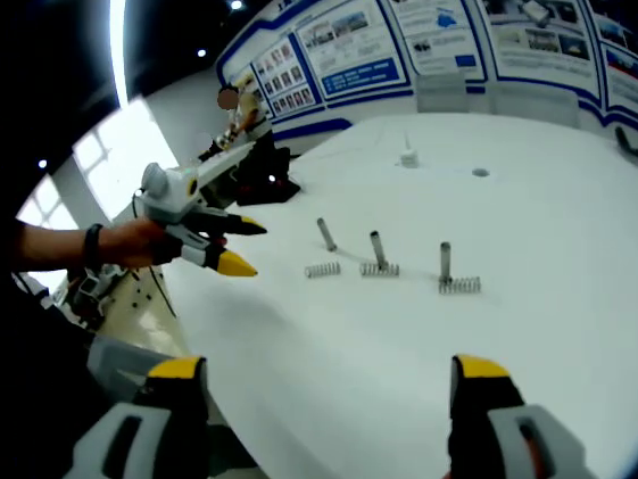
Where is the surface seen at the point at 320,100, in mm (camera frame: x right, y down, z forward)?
(-3, -1754, 2659)

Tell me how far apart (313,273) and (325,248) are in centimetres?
5.7

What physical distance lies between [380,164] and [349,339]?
47.6cm

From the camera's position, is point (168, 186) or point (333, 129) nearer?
point (168, 186)

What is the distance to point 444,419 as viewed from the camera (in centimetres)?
14.1

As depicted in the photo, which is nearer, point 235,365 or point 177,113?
point 235,365

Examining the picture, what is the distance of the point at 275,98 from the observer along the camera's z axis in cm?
312.7

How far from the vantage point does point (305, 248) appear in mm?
416

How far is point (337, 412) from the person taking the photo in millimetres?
185

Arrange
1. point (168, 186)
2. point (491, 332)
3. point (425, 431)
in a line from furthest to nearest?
point (168, 186)
point (491, 332)
point (425, 431)

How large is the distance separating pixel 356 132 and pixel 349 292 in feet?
2.794

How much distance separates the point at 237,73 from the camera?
10.575ft

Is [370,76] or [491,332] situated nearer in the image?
[491,332]

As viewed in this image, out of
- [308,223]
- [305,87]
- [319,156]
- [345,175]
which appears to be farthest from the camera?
[305,87]

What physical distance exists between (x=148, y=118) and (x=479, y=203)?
15.552 feet

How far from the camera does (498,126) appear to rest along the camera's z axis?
0.567m

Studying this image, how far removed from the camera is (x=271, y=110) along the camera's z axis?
3.404 metres

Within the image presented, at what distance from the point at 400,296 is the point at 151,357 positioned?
1.145ft

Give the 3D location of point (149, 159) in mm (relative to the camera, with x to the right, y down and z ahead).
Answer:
(-2976, -1413, 3250)

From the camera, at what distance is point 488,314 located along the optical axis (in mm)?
198

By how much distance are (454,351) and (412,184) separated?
1.149ft

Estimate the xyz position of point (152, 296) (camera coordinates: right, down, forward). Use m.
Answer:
(-1.832, 0.601, 2.112)

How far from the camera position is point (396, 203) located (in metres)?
0.421
